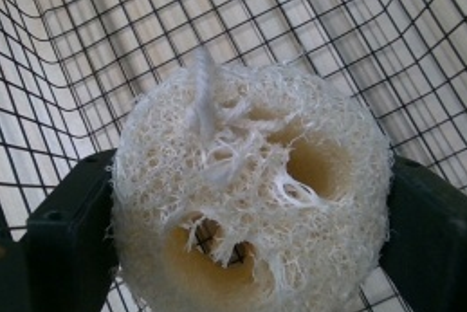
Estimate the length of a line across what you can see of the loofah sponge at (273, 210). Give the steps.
Physical size ≈ 5.8 cm
Edge pixels: (114, 181), (387, 232)
Size in the image = √((387 − 114)² + (232 − 181)²) = 278 px
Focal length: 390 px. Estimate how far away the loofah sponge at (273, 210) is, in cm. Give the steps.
Depth = focal length × physical size / size in the image = 390 × 5.8 / 278 = 8.1 cm
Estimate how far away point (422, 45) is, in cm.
16.9
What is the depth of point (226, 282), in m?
0.079
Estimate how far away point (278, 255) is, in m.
0.075
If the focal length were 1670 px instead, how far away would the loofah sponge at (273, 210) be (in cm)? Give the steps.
Depth = focal length × physical size / size in the image = 1670 × 5.8 / 278 = 34.8 cm
